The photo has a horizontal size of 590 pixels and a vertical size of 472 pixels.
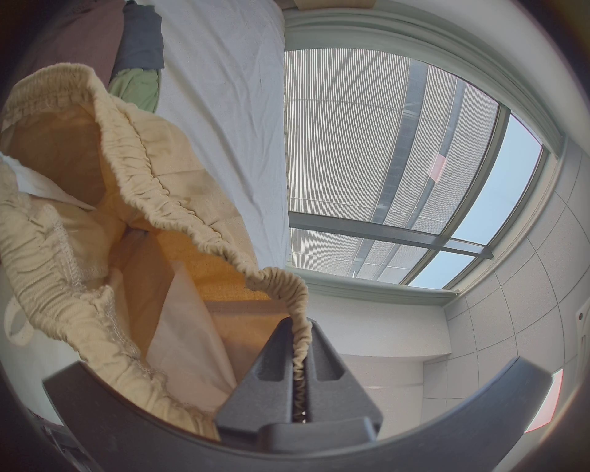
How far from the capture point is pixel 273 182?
35.07 inches

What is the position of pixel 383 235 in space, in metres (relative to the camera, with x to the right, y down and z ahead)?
(0.842, -0.011, 1.388)

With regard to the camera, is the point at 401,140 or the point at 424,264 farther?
the point at 424,264

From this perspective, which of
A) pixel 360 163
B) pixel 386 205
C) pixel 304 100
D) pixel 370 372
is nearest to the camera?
pixel 304 100

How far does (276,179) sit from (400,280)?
6.822 feet

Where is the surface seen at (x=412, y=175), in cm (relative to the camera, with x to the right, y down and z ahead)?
(94.5, -48.3, 104.6)

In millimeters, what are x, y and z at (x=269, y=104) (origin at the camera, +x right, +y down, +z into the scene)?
(-120, -622, 614)

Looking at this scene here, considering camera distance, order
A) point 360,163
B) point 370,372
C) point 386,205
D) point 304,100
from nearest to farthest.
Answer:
point 304,100
point 360,163
point 386,205
point 370,372

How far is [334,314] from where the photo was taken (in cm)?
197.7

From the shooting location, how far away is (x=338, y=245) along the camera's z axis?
1.658m

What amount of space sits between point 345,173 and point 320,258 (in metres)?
1.023

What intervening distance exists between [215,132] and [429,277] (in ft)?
8.825

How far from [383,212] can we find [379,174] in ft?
1.242

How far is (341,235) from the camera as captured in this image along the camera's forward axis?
5.009 ft

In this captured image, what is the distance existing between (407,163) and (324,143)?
2.139 ft

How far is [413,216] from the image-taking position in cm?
129.2

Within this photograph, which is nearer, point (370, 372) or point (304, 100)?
point (304, 100)

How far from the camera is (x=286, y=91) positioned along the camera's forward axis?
846 millimetres

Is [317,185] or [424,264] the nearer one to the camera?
[317,185]

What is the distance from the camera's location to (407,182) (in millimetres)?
1094

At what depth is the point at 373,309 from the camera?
2006 mm

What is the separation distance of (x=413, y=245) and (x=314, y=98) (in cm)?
152.6

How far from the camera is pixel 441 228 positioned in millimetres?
1282
